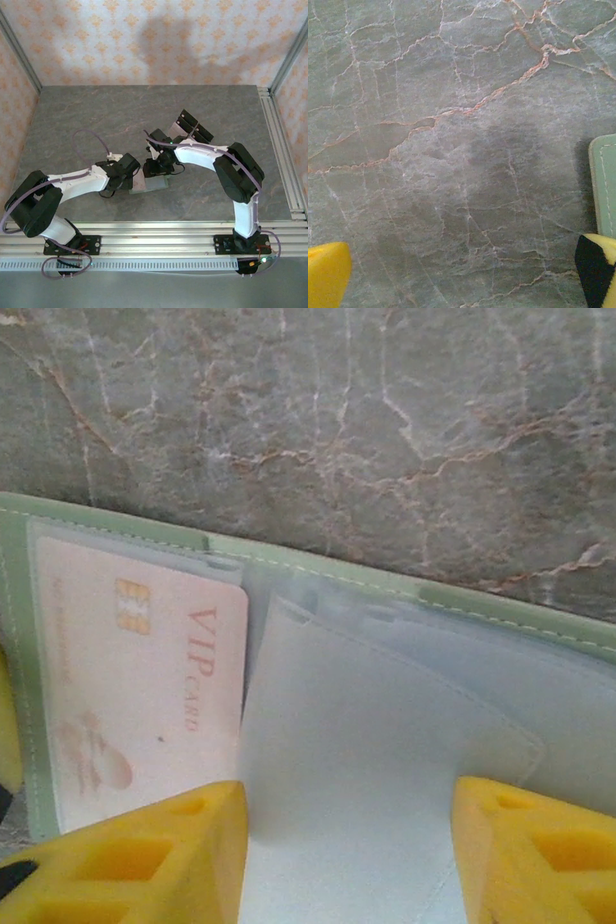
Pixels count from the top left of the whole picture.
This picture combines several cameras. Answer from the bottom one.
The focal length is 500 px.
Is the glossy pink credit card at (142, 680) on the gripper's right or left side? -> Left
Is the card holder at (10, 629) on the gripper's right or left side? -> Left
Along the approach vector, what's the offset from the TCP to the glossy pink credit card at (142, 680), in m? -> 0.027 meters
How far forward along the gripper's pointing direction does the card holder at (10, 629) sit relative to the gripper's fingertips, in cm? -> 4.1 centimeters
